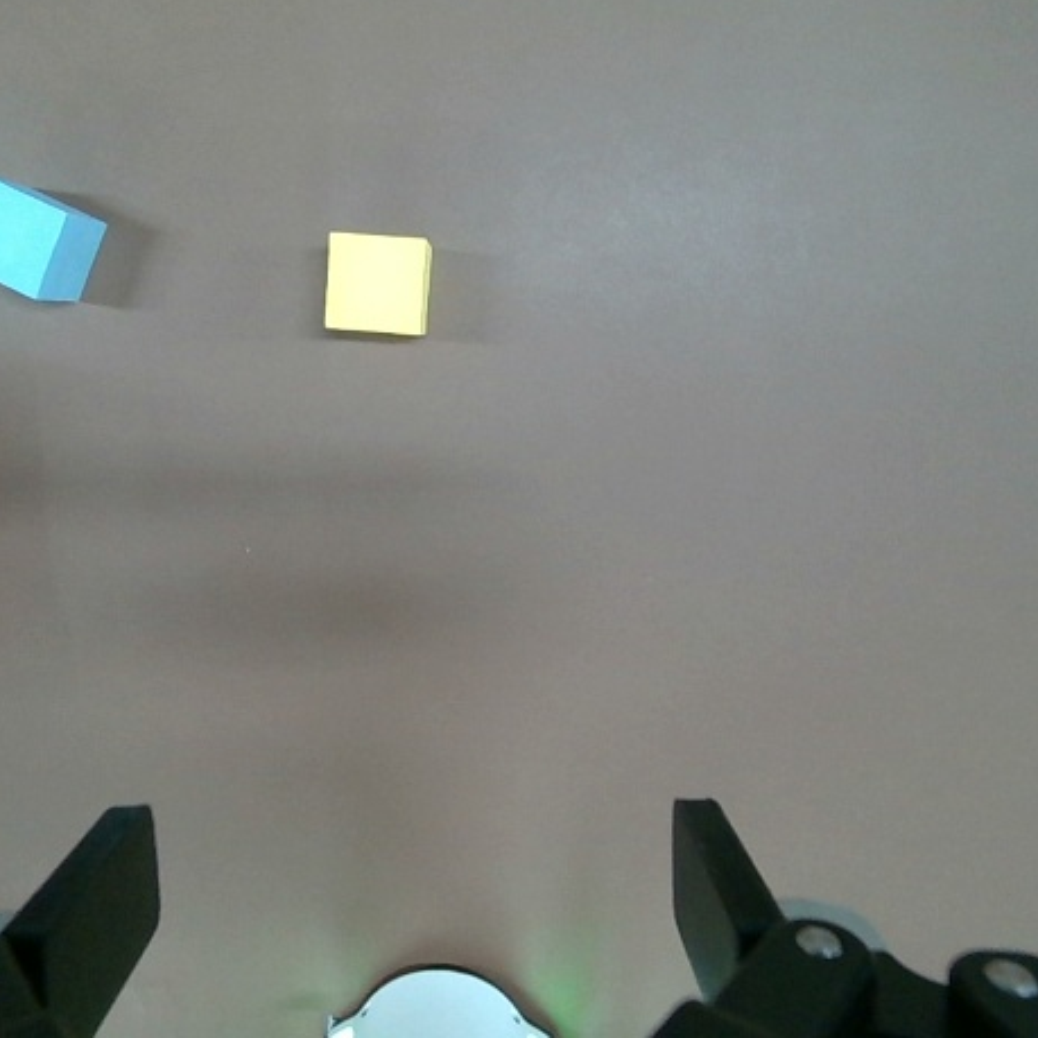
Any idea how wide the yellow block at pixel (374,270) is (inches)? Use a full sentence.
Side to side, the width of the yellow block at pixel (374,270) is about 2.5 inches.
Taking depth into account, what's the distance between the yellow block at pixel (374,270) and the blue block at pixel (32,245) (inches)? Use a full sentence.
A string stretched from the yellow block at pixel (374,270) to the blue block at pixel (32,245) would measure 8.6 inches.
